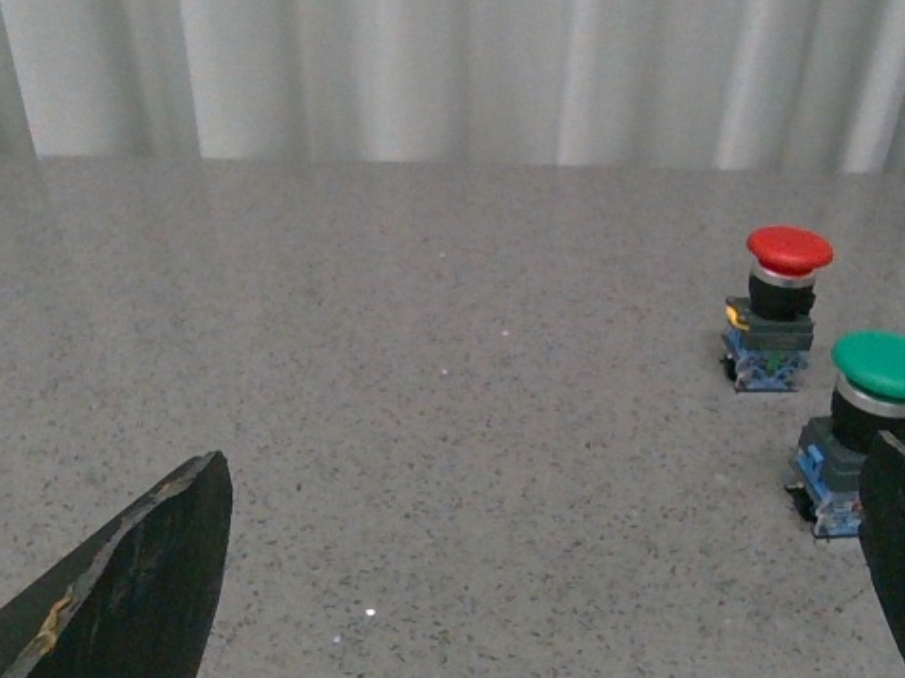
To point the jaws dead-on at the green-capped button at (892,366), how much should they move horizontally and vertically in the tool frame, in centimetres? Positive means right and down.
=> [14.7, 8.5]
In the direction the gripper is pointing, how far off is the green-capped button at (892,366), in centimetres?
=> 14.8
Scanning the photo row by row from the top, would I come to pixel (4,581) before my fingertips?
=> no
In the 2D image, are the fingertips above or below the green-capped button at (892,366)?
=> below
